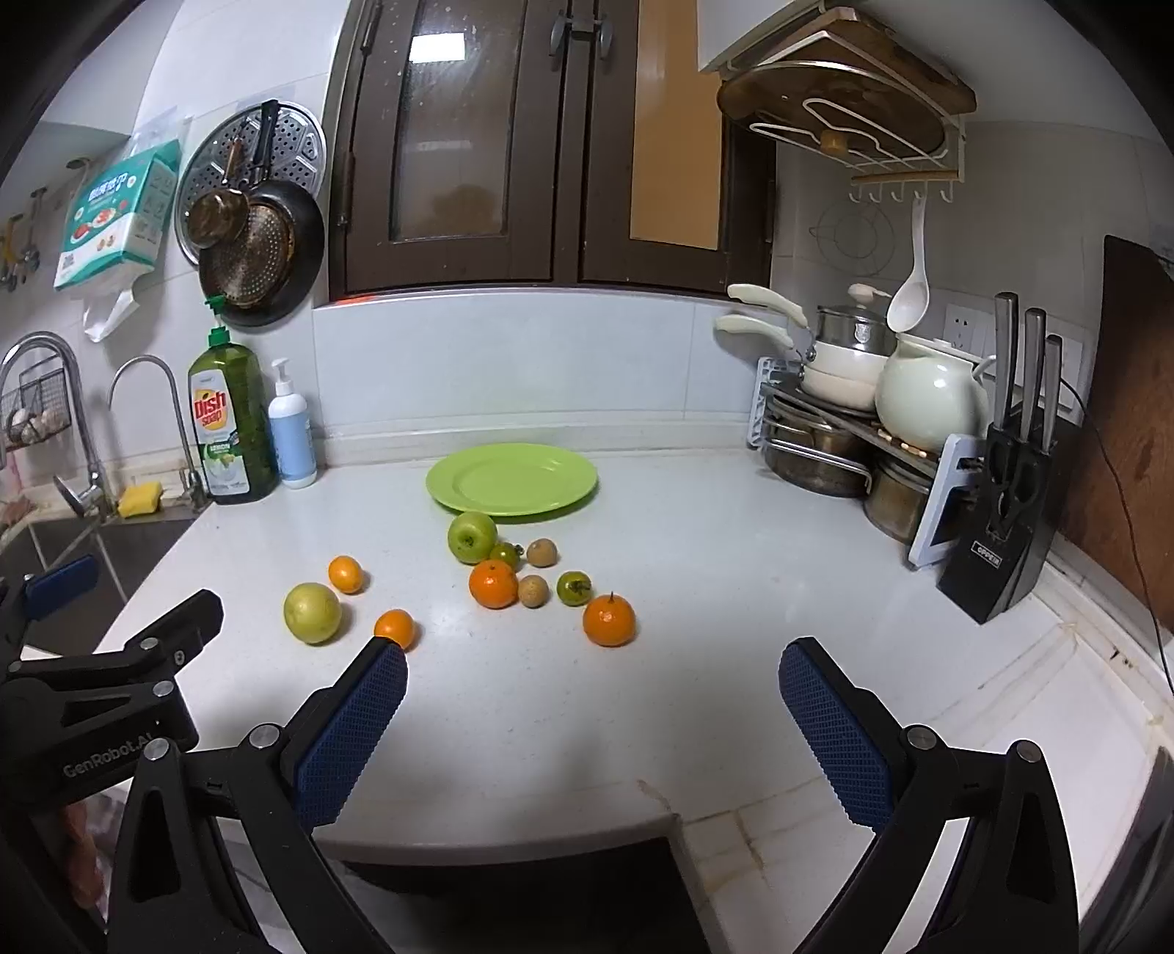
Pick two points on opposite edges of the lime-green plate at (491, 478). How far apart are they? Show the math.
Physical size ≈ 22.1 cm
Opposite edges: (426, 479), (596, 479)
Size in pixels = 596 - 426 = 170 px
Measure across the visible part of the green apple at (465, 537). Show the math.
Physical size ≈ 4.7 cm
Opposite edges: (447, 537), (496, 537)
Size in pixels = 496 - 447 = 49 px
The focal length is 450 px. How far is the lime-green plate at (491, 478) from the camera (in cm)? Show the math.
Depth = focal length · physical size / size in pixels = 450 · 22.1 / 170 = 58.5 cm
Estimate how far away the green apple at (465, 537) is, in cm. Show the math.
Depth = focal length · physical size / size in pixels = 450 · 4.7 / 49 = 43.2 cm
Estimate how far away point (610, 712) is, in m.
0.286
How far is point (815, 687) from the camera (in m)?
0.087
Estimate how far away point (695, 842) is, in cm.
19.7
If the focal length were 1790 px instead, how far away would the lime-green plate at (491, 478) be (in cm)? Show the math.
Depth = focal length · physical size / size in pixels = 1790 · 22.1 / 170 = 232.7 cm
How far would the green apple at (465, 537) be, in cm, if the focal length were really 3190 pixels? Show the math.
Depth = focal length · physical size / size in pixels = 3190 · 4.7 / 49 = 306.0 cm
